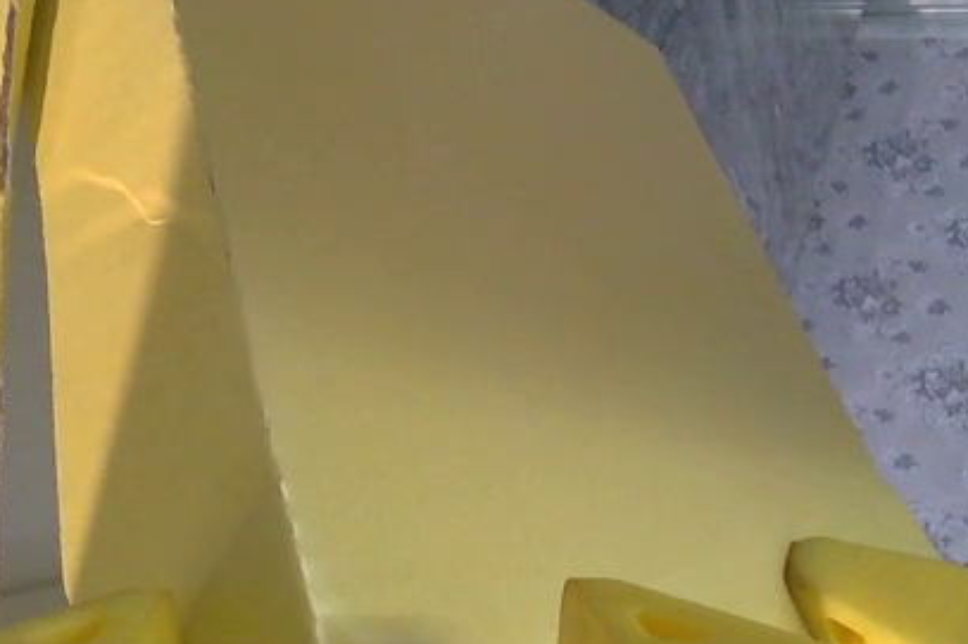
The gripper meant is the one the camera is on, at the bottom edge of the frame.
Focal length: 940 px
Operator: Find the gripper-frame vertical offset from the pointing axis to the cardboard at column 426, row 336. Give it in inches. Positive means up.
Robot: +0.5
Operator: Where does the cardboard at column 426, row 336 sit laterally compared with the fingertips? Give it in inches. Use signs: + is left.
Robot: -0.3
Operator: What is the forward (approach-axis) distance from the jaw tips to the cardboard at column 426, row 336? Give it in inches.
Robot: 1.5
